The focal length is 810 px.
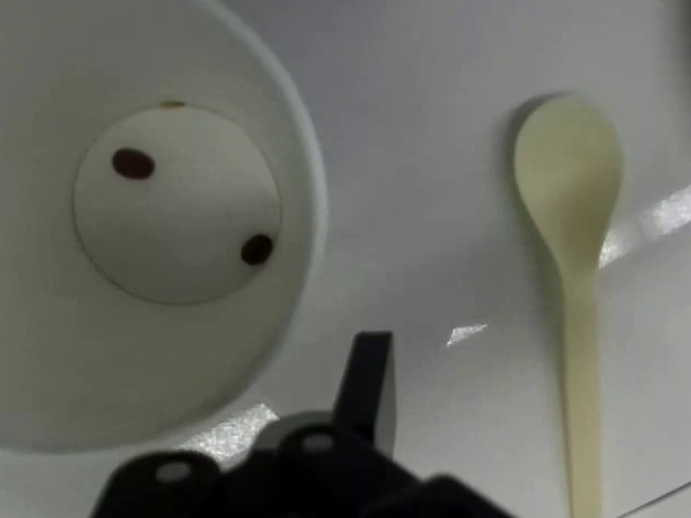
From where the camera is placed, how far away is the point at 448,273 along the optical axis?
26.2cm

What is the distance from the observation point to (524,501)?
26.8 cm

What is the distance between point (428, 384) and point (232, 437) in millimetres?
65

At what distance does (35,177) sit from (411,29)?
117mm

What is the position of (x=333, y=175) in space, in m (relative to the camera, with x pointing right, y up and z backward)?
(-0.003, 0.027, -0.259)

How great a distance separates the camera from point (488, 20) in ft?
0.84

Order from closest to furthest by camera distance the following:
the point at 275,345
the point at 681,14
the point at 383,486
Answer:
1. the point at 383,486
2. the point at 275,345
3. the point at 681,14

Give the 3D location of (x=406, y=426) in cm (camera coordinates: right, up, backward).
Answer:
(2.0, -5.5, -26.6)

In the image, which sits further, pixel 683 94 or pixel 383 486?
pixel 683 94

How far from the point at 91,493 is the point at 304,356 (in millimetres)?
78

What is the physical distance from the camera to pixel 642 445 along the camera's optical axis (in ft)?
0.87

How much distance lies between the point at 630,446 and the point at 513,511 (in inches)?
1.80

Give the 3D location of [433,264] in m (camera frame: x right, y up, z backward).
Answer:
(0.029, -0.002, -0.261)

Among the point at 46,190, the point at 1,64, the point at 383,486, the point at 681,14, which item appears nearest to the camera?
the point at 383,486

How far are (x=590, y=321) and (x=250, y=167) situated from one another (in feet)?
0.39

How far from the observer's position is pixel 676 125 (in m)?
0.26

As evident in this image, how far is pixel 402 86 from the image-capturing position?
25.7 cm

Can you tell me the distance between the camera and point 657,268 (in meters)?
0.26

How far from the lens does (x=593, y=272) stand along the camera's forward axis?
260mm

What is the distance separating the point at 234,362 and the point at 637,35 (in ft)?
0.56

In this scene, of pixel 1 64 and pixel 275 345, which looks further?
pixel 1 64

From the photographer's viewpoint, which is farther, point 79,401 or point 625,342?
point 625,342

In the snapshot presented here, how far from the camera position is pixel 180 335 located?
23.2cm
